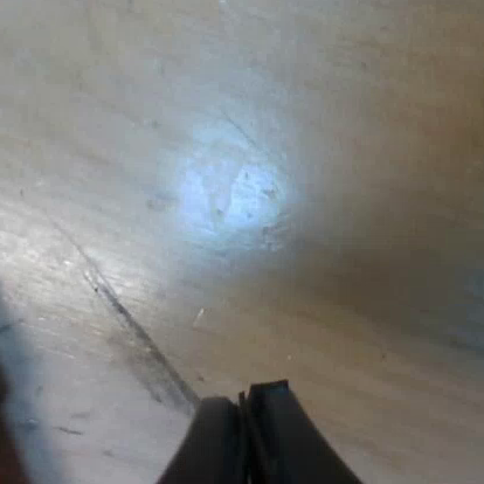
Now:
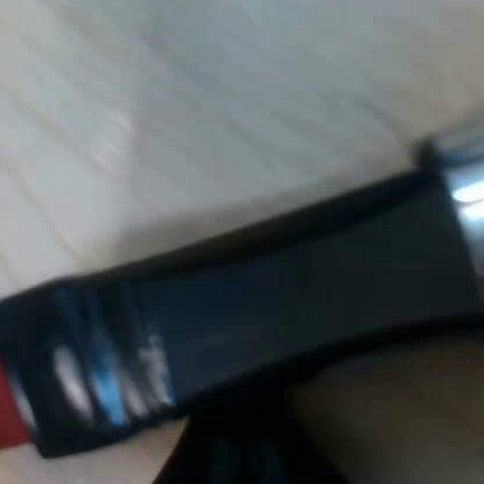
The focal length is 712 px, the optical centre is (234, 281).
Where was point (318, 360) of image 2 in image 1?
out of view
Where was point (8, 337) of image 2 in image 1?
out of view
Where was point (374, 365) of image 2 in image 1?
out of view
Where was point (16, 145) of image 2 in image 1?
out of view
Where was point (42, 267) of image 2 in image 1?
out of view
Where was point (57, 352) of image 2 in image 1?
out of view
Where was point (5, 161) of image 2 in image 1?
out of view
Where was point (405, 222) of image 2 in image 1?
out of view
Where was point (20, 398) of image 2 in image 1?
out of view
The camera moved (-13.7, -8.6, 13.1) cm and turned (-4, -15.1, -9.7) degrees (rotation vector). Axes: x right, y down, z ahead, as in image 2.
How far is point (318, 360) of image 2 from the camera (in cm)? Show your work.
In image 1: out of view, so can't triangulate
Depth ≈ 9.2 cm
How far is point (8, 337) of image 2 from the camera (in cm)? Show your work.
In image 1: out of view, so can't triangulate
Depth ≈ 10.0 cm
